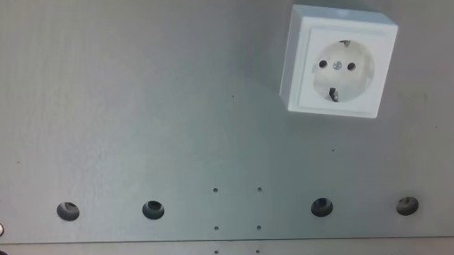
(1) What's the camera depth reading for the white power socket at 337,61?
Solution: ~358 mm
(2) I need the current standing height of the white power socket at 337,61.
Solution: ~53 mm
